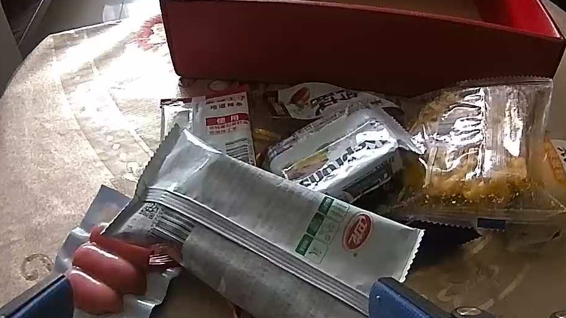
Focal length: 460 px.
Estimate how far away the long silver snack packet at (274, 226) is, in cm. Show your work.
Actual size ≈ 5.8 cm
Edges: (232, 300), (299, 186)
Apparent size = sqrt((299 - 232)^2 + (300 - 186)^2) = 132 px
Depth = focal length * actual size / apparent size = 460 * 5.8 / 132 = 20.2 cm
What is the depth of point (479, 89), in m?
0.223
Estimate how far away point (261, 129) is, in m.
0.284
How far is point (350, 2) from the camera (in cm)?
38.4
